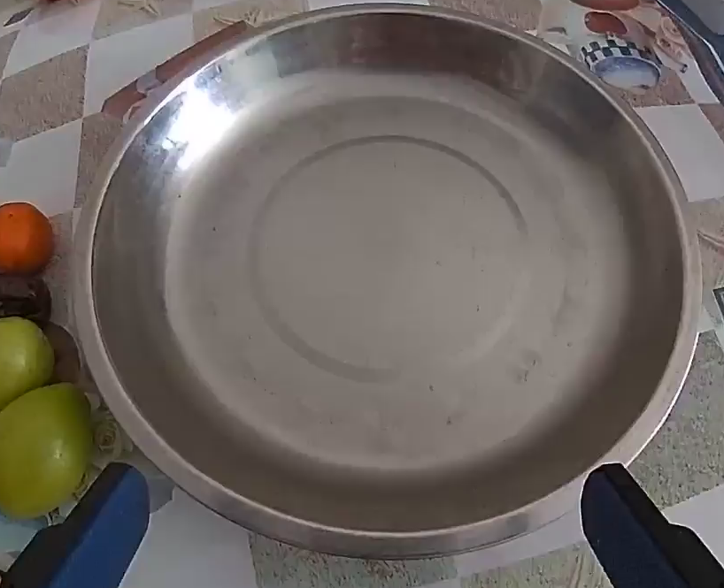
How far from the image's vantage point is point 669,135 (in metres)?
0.24

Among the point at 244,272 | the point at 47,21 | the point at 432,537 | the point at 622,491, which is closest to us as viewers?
the point at 622,491

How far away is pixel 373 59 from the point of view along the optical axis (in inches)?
9.51

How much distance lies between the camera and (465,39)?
0.23 m

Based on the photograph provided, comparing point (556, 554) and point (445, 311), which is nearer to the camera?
point (556, 554)

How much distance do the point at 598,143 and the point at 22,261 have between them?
250 mm

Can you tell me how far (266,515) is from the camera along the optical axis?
0.14 meters

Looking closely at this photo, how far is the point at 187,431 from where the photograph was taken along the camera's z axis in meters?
0.16

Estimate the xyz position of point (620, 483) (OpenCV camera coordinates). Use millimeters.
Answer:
(50, 36, 93)

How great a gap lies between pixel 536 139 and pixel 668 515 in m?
0.17

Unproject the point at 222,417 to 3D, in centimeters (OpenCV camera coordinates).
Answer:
(-4.8, 4.2, 17.9)

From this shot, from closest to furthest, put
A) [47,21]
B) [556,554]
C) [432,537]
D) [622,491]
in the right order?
1. [622,491]
2. [432,537]
3. [556,554]
4. [47,21]

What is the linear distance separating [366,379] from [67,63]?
25.7 centimetres

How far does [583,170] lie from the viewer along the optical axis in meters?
0.22

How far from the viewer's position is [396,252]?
0.694 feet

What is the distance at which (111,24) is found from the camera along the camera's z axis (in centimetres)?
28.1

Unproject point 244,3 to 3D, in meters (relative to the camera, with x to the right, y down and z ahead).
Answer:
(-0.067, -0.168, 0.276)

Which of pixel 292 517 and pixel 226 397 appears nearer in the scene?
pixel 292 517

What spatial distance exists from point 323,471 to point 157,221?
0.393 ft

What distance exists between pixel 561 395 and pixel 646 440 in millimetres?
42

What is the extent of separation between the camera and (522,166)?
8.92 inches

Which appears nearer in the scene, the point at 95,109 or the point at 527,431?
the point at 527,431

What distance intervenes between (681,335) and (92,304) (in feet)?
0.66
